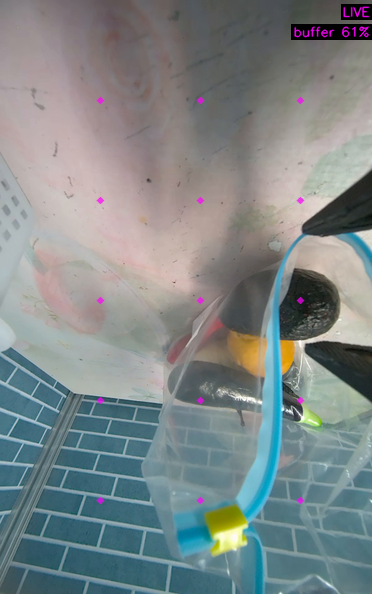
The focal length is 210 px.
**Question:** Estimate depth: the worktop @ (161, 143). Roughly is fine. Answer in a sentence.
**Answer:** The camera sees the worktop @ (161, 143) at a depth of 0.13 metres.

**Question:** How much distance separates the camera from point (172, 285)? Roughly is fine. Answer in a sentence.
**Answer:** The picture puts point (172, 285) at a depth of 0.23 metres.

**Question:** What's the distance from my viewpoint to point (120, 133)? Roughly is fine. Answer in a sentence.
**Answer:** Point (120, 133) appears at a camera distance of 0.13 metres.

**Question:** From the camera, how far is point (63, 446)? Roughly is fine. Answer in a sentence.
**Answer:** The range from the camera to point (63, 446) is 0.59 metres.

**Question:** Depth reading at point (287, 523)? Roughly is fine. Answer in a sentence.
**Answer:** Point (287, 523) appears at a camera distance of 0.49 metres.

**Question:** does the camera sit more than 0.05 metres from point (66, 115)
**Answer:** Yes

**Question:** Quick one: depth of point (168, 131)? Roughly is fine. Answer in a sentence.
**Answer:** Point (168, 131) lies at roughly 0.13 metres from the camera.

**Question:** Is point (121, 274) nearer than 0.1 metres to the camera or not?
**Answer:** No

